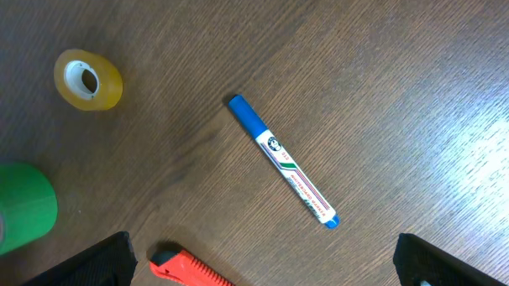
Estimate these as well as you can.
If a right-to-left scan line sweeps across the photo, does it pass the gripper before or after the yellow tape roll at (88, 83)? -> Before
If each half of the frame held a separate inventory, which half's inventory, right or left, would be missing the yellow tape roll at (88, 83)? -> Right
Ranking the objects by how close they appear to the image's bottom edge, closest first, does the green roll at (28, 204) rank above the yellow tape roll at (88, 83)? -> Yes
